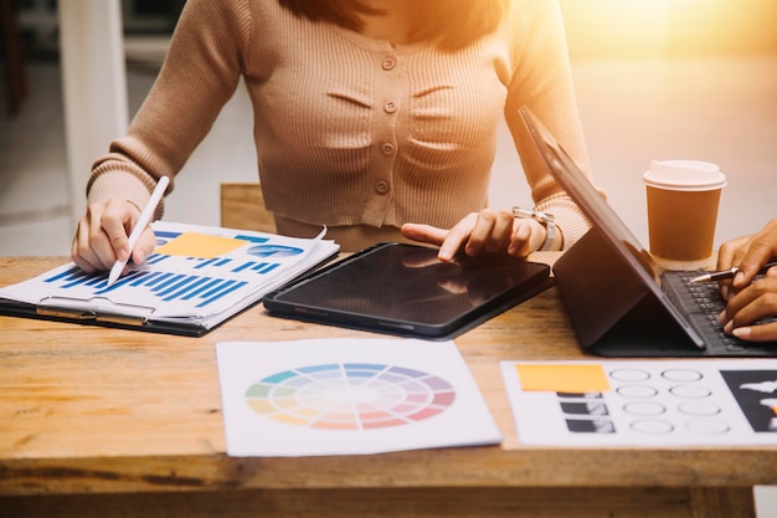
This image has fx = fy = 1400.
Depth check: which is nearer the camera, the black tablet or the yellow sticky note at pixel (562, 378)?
the yellow sticky note
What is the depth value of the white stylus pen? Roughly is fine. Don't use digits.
one hundred thirty-seven centimetres
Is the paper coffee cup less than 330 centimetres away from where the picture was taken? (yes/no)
yes
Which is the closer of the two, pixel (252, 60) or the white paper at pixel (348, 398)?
the white paper at pixel (348, 398)
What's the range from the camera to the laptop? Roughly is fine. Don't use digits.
one hundred nineteen centimetres
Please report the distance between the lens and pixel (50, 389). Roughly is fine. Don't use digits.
one hundred ten centimetres
